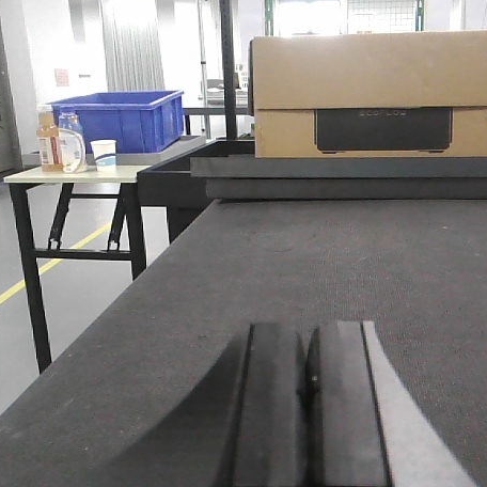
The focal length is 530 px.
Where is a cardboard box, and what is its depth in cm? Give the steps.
Location: (383, 93)
Edge pixels: (383, 33), (384, 155)
Size in pixels = √((384 - 383)² + (155 - 33)²) = 122 px
Real size ≈ 21.7 cm
Distance from the camera = focal length · real size / size in pixels = 530 · 21.7 / 122 = 94.3 cm
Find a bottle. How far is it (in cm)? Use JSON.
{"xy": [51, 144], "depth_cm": 153.7}
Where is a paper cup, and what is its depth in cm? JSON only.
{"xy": [104, 152], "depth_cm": 145.9}
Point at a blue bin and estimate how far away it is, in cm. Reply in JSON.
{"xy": [122, 119], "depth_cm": 153.7}
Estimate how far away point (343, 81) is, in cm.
94.6
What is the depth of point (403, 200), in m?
0.935
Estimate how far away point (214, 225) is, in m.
0.823
